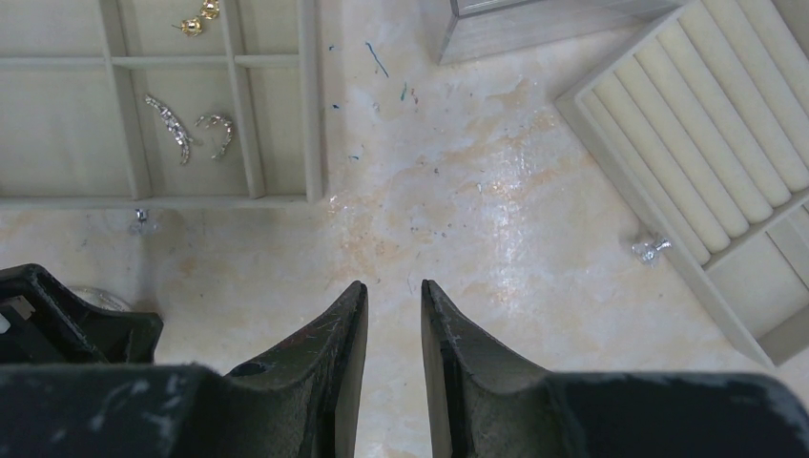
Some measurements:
**A puck slides from the jewelry at (215,119) horizontally toward the left border of the image. Will it go over the image's central vertical line?**
No

**In normalised coordinates running from -1 at the left edge to +1 at the right edge, is the cream ribbed tray at (686,112)'s horizontal coordinate positive or negative?**
Positive

